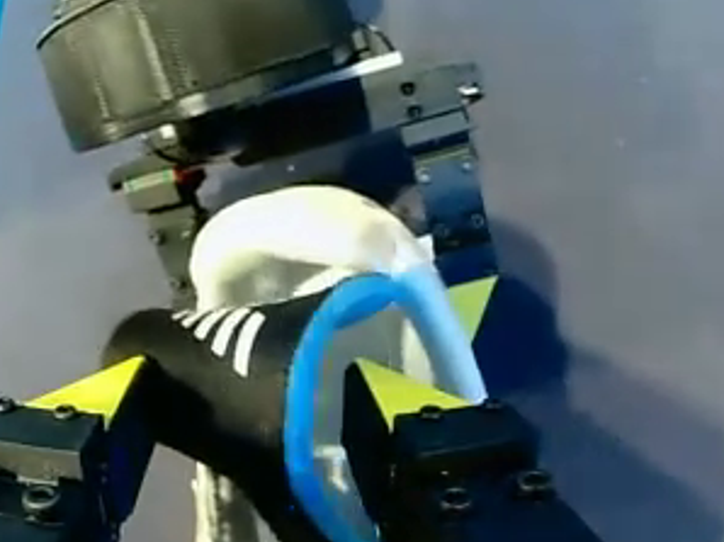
Between pixel [122, 229] and pixel [268, 27], the one that lies farther from the camera is pixel [122, 229].
The straight-line distance between pixel [57, 521] and pixel [142, 15] is 8.8 centimetres.
Along the camera's viewing axis, pixel [57, 521] is 6.2 centimetres out.
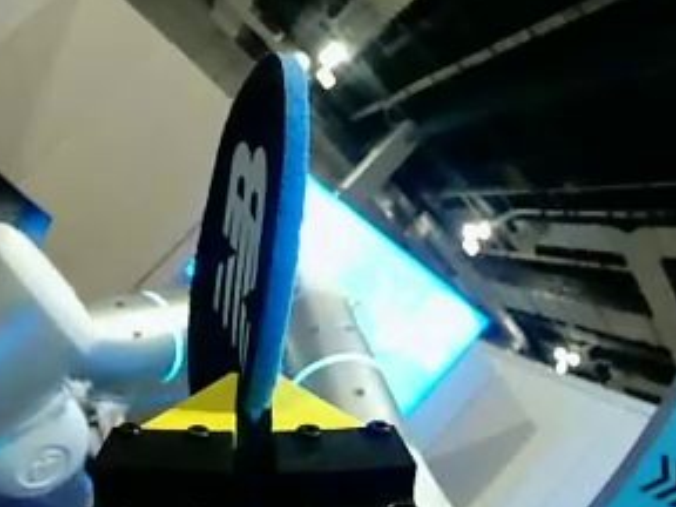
Between pixel [637, 386] and pixel [489, 88], the one that lies farther from the camera is pixel [637, 386].
The straight-line distance between pixel [637, 386] and pixel [15, 8] is 846.0 centimetres.
Along the camera's viewing axis, pixel [418, 369] is 171.8 centimetres out.
